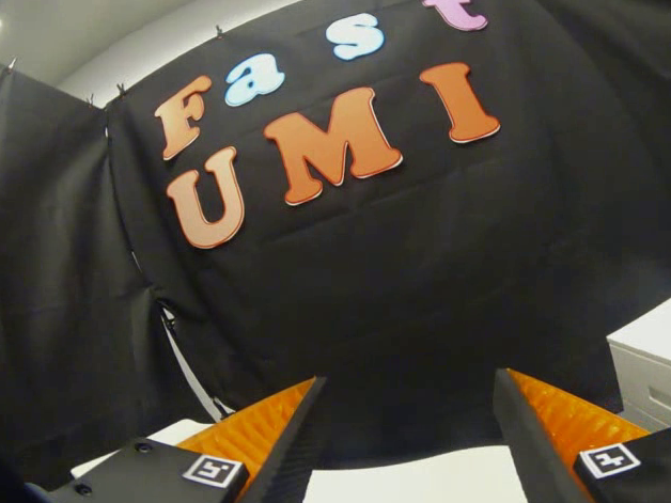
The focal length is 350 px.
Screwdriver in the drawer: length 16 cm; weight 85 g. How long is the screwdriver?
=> The screwdriver is 16 cm long.
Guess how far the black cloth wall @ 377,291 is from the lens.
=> 0.969 m
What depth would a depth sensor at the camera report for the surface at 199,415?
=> 1.083 m
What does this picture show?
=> A gripper with two orange-padded fingers points towards a black cloth backdrop with colourful letters reading "Fast UMI", with white surfaces below and a white box-like object at the right.
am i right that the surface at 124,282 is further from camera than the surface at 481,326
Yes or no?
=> yes
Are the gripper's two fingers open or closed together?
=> The gripper's fingers are open, with a wide gap between them.
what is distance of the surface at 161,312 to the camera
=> 1.196 m
